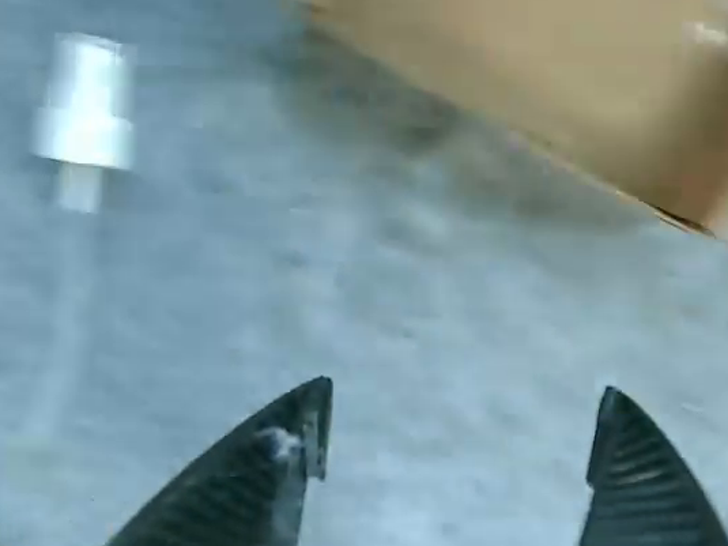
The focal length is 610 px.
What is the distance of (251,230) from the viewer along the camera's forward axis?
0.23 meters

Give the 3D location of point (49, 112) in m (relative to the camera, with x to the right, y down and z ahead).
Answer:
(-0.109, -0.056, 0.220)

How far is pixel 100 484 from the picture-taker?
0.26 meters

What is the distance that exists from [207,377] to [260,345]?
26mm

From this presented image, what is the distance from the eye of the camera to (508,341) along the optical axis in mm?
234

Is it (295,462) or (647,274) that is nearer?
(295,462)

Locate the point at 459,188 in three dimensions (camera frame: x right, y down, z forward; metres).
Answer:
(0.034, -0.030, 0.219)

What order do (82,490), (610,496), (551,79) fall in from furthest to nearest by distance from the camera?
(82,490) > (551,79) > (610,496)

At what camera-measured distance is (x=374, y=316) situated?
0.23 meters

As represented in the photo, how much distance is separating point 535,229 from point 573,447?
92mm

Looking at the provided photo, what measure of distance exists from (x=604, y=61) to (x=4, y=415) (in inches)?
10.37

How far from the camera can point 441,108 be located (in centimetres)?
21.2

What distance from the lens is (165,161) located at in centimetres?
22.3

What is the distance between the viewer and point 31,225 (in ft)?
0.76

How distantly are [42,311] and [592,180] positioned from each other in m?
0.21

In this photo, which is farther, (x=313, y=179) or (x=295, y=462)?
(x=313, y=179)

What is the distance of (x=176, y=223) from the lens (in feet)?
0.75

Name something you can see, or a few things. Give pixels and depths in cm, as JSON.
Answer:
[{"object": "box", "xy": [554, 52], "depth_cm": 20.5}]
